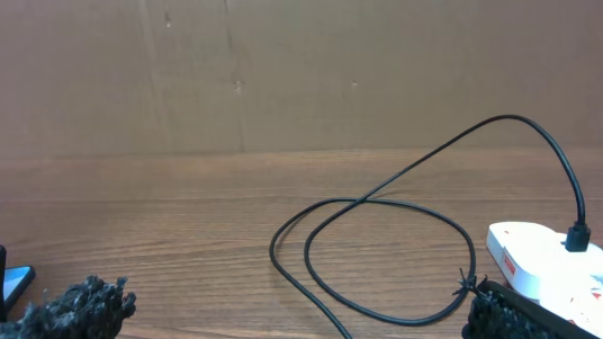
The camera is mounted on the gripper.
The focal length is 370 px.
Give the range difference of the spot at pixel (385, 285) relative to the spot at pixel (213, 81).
-25.6 cm
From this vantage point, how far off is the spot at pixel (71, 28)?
57.9 cm
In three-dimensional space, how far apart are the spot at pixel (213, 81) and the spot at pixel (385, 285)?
42.5 cm
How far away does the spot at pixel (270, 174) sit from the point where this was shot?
57.0 cm
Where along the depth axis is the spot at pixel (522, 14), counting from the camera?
52.2 cm
